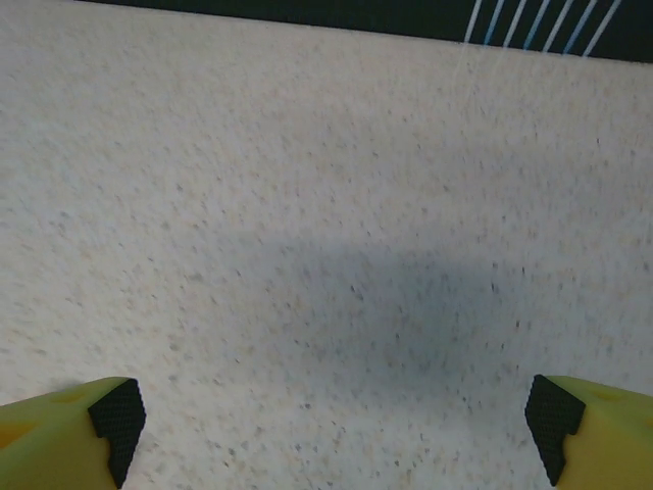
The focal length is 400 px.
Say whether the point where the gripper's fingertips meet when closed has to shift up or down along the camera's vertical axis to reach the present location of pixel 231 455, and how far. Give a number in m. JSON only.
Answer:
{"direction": "down", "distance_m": 0.068}

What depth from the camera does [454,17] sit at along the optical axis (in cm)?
36.2

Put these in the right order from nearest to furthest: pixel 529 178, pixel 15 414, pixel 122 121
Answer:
pixel 15 414 → pixel 529 178 → pixel 122 121

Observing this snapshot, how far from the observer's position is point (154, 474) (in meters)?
0.192

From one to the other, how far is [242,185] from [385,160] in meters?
0.107

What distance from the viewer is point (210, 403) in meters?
0.210

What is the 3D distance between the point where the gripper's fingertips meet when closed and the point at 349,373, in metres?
0.131

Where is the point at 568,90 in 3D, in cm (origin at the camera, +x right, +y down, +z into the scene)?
(21.0, -13.8, 34.5)

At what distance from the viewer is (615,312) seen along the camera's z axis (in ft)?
0.784

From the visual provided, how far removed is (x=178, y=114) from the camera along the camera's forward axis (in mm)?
322

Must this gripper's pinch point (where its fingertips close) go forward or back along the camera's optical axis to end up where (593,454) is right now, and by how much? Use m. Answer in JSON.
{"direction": "back", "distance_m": 0.022}

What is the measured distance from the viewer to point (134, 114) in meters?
0.321

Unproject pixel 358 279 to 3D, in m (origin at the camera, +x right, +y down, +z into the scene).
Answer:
(0.019, 0.019, 0.248)

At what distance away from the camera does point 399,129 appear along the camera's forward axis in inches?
12.47

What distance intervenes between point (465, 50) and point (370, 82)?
0.105 m

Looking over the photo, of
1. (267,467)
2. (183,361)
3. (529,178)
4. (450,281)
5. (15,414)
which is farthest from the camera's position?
(529,178)

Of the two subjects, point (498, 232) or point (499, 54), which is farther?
point (499, 54)

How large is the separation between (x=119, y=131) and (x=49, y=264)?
120 millimetres

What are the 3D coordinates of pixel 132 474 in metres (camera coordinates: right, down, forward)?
(-0.095, 0.109, 0.192)

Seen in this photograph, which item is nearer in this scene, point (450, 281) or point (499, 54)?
point (450, 281)

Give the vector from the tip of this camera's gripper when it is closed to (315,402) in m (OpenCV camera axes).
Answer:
(-0.008, 0.047, 0.118)

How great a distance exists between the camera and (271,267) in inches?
9.91

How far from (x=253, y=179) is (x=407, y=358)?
0.163 m

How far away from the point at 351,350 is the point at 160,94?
26.6cm

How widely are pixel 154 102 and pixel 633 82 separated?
0.417 meters

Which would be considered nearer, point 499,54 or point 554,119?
point 554,119

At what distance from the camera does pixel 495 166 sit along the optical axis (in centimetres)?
29.8
